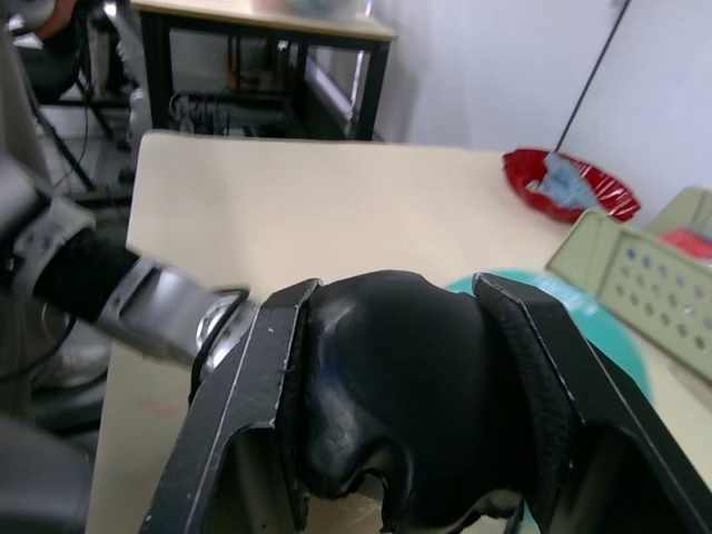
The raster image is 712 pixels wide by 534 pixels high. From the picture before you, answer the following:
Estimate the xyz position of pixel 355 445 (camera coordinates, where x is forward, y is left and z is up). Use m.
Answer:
(0.064, 0.001, -0.026)

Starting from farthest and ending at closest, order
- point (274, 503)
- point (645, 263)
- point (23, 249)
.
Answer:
1. point (645, 263)
2. point (23, 249)
3. point (274, 503)

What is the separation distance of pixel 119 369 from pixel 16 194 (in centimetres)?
16.6

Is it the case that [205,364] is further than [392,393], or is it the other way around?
[205,364]

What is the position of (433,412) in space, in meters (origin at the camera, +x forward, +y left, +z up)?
(0.066, -0.011, -0.022)

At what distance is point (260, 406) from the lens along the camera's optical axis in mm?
59

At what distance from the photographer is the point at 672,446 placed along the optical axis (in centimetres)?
5.7

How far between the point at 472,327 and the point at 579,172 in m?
0.81

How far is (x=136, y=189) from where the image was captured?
58.2cm

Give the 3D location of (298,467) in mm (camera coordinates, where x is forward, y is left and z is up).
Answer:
(66, 9, -31)

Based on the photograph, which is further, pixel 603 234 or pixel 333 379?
pixel 603 234

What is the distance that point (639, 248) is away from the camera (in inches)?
18.53

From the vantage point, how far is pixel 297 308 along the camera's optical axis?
3.05 inches

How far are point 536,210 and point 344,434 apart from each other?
0.72 metres

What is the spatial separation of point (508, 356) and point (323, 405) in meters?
0.03

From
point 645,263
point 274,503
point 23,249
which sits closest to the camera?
point 274,503

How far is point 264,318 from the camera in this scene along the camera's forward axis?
0.07 meters

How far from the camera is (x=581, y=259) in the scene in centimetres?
52.9

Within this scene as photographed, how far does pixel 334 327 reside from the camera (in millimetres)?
74

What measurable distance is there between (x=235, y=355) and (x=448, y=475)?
3.7 cm

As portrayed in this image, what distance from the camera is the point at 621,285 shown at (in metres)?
0.49

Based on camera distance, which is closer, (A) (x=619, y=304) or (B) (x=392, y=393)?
(B) (x=392, y=393)
